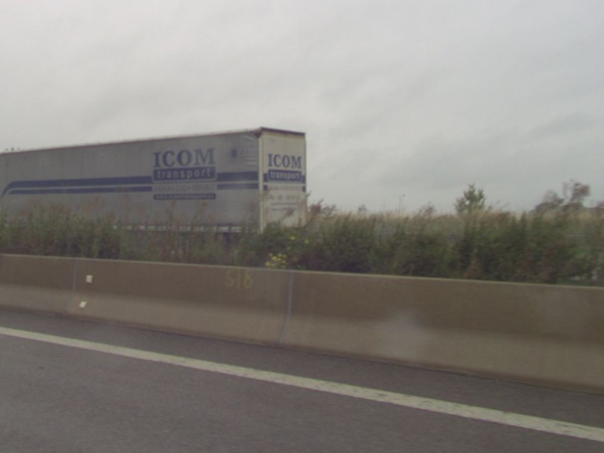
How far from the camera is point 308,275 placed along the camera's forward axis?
7731 mm

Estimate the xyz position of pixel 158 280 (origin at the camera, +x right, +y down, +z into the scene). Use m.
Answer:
(-1.78, 0.66, 8.80)

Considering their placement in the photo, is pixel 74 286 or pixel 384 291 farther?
pixel 74 286

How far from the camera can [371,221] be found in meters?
8.56

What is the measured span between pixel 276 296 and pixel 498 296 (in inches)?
89.3

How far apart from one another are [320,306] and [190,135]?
52.5 ft

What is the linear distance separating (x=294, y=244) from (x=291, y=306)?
1122 millimetres

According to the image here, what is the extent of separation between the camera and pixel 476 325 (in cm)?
676

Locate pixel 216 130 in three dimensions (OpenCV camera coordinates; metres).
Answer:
(-2.67, -2.89, 22.18)

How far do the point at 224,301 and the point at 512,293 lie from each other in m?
3.10

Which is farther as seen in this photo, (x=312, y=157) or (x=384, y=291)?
(x=312, y=157)

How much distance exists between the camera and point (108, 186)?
24832 mm

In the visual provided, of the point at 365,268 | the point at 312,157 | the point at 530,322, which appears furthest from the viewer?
the point at 312,157

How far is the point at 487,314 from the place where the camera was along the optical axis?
6714mm

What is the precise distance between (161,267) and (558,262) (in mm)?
4348

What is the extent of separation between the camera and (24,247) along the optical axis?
11167 mm

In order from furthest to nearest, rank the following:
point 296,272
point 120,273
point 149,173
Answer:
point 149,173 > point 120,273 > point 296,272

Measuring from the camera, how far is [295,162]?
68.3 ft

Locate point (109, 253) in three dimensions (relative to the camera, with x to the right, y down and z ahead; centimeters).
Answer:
(-286, 39, 1039)

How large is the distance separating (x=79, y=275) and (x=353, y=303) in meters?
4.05

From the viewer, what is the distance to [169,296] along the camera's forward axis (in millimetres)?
8678

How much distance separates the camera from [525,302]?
6.63 metres

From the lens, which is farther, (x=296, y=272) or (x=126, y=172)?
(x=126, y=172)
